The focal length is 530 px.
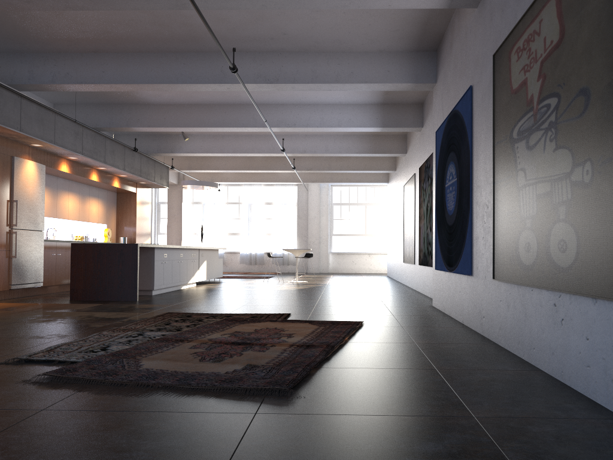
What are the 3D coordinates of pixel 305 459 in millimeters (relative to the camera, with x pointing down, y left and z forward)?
(862, 92, 2101)

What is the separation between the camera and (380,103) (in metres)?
11.1

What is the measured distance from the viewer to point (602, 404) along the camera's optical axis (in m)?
2.88

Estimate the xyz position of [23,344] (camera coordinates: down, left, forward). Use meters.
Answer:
(0.90, 2.69, 4.66)

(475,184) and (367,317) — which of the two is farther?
(367,317)

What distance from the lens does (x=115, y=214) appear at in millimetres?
14444

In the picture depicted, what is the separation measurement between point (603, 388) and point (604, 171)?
1175mm

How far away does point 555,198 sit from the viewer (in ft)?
11.5

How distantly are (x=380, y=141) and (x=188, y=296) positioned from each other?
22.4 feet

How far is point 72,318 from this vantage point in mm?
6441

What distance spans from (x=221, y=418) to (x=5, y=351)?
2713 millimetres

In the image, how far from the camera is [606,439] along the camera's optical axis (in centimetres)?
235

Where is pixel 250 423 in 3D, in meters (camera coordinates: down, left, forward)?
(0.87, 0.38, 2.55)

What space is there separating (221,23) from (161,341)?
4685mm

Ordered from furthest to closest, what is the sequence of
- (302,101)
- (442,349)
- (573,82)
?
(302,101), (442,349), (573,82)

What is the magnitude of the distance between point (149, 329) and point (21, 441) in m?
3.29

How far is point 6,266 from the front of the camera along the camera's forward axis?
29.3 feet

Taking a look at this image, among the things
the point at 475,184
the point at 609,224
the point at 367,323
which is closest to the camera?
the point at 609,224

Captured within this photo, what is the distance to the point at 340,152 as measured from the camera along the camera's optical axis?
14072mm

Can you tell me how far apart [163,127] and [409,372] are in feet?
30.4

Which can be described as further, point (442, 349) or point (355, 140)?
point (355, 140)

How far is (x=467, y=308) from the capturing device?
6027mm

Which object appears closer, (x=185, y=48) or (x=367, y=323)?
(x=367, y=323)
